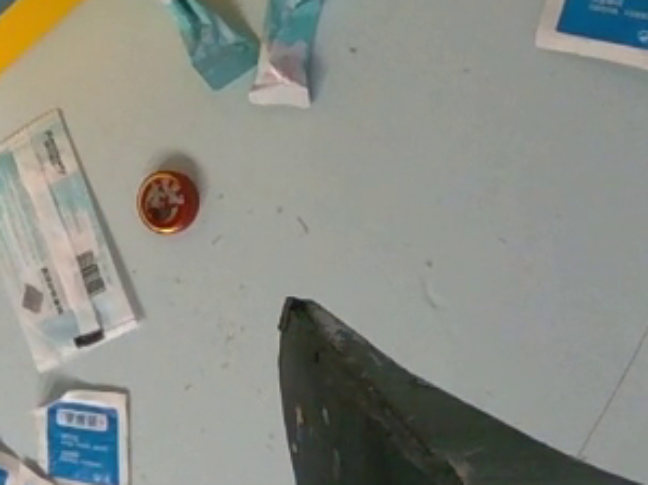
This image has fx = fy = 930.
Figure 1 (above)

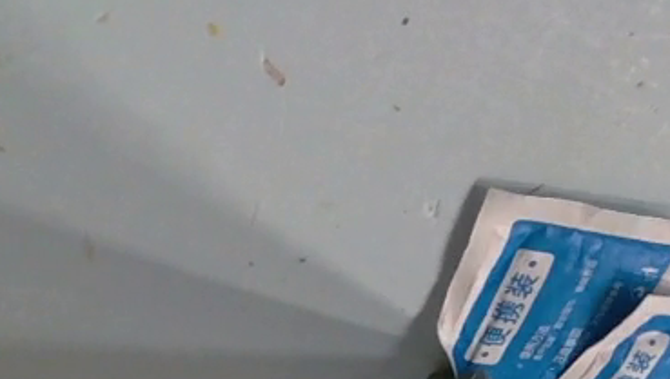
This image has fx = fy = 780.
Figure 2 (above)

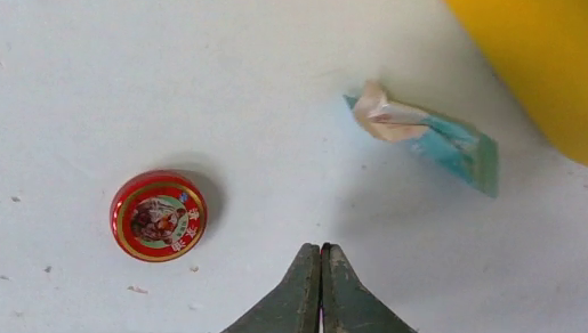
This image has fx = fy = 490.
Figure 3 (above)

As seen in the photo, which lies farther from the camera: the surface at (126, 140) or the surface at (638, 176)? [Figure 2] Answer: The surface at (638, 176).
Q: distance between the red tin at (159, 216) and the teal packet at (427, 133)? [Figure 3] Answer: ~90 millimetres.
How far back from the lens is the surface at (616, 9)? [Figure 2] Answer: ~112 millimetres.
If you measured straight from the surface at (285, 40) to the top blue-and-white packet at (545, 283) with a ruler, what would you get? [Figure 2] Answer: ~63 millimetres.
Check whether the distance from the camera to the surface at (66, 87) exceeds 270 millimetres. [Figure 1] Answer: Yes.
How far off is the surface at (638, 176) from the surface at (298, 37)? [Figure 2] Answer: ~63 millimetres.
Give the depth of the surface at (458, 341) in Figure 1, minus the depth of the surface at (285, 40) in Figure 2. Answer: 241 millimetres.
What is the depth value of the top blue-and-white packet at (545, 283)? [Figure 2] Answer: ~135 millimetres.
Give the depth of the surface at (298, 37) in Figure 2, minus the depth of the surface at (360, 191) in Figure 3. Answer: -65 millimetres.
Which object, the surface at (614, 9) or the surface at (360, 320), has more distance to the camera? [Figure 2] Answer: The surface at (360, 320).
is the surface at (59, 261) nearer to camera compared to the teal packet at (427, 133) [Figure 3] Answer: Yes.
